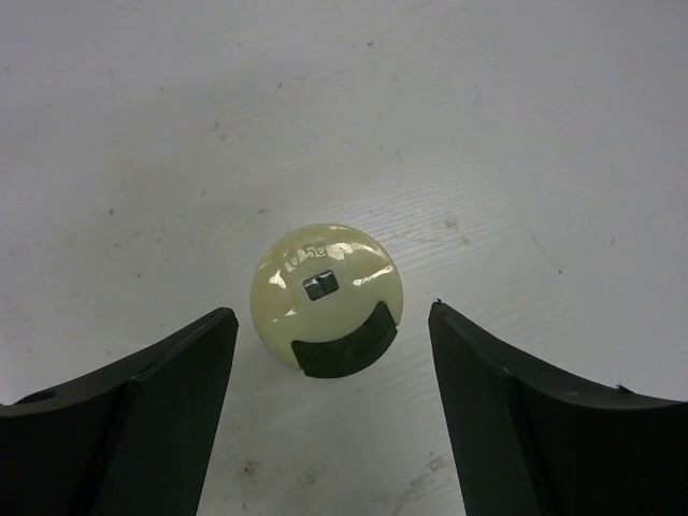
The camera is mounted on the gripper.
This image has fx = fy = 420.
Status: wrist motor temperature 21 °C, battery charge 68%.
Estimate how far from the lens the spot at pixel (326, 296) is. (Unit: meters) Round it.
I'd estimate 0.13 metres.

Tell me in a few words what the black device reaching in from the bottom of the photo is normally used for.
gripping objects

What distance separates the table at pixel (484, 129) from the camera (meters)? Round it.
Looks like 0.25 metres.

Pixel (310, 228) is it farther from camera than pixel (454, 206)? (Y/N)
N

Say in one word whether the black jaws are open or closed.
open

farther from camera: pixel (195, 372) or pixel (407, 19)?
I'd go with pixel (407, 19).

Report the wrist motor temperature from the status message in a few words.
21 °C

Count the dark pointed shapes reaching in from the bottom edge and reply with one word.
two

